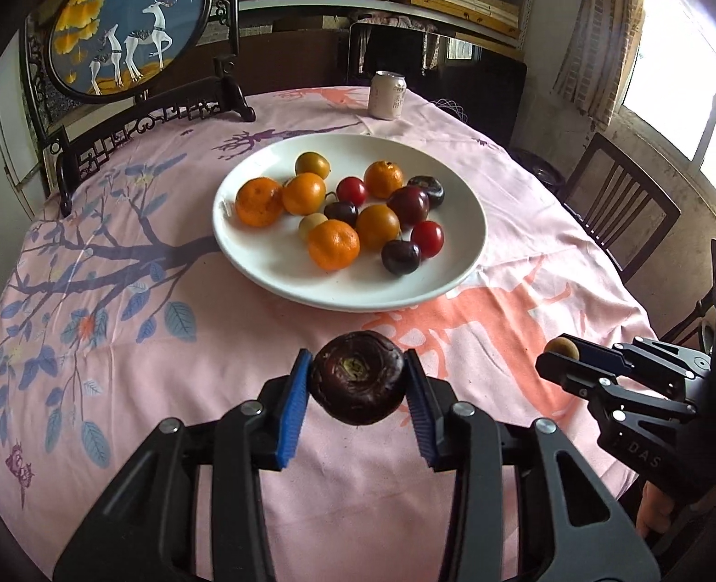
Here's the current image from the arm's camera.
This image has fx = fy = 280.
Question: How far into the scene is the dark stand seen at (232,90), counting from the camera? Measure in millimeters. Just the number.
Answer: 385

Question: Between the white plate seen at (264,254) and the drink can seen at (387,94), which is nearer the lens?
Answer: white plate

Question: In this photo, does pixel (186,183) lie less than 100 millimeters from the point the shot was taken from? Return a boolean.
Answer: False

Question: Pixel (489,59) and pixel (390,361): which one is nearer to the camera?
Answer: pixel (390,361)

Question: Length of the straight line joining the drink can seen at (387,94) and the white plate seen at (264,254)? Measure in millimeters. Just the number.
Answer: 393

Question: What's the distance to pixel (352,371) from the camera position? Measure in millimeters. Just the number.
Answer: 108

Question: how far away is pixel (478,335) from the camera in this shot
Measure in millimeters. Just the number.
Answer: 208

Question: Please tell me whether pixel (559,165) or pixel (564,362) is farther from the camera.
Answer: pixel (559,165)

